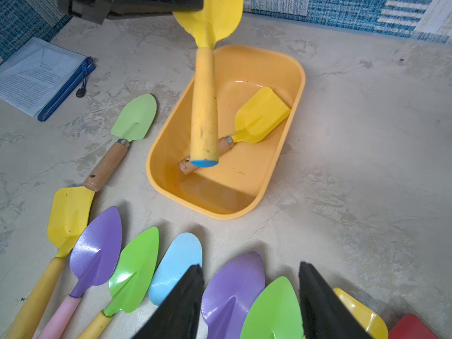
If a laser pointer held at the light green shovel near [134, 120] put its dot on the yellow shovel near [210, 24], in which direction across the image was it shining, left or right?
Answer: right
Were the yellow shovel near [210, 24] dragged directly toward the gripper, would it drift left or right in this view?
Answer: right
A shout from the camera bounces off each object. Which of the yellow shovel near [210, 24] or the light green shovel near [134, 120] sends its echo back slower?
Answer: the light green shovel
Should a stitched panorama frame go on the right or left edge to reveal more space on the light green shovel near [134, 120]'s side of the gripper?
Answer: left
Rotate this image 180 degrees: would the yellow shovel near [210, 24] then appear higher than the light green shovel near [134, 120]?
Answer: no
